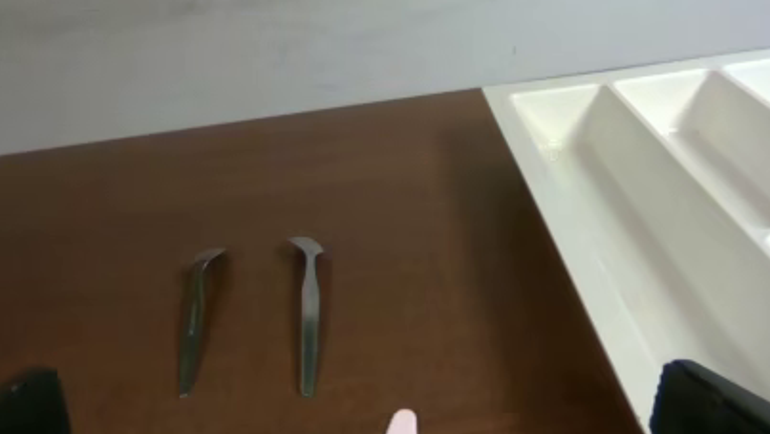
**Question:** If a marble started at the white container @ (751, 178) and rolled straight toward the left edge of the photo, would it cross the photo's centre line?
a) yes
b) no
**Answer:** a) yes

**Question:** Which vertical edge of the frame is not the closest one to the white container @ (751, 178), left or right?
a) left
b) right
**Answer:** a) left

